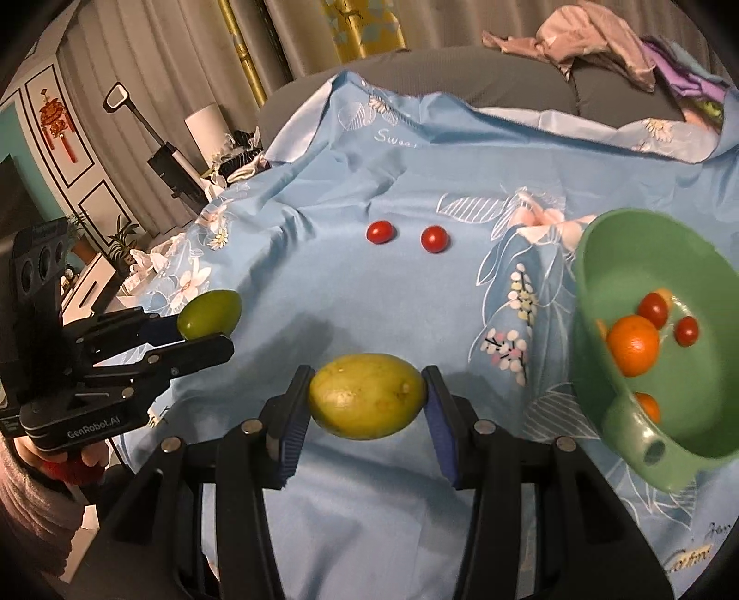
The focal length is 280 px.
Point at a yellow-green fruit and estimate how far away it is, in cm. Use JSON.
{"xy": [363, 396], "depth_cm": 9.4}
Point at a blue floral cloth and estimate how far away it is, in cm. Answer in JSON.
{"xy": [368, 519], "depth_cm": 13.6}
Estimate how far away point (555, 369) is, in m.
0.17
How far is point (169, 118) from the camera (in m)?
1.00
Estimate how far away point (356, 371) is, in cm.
10.0
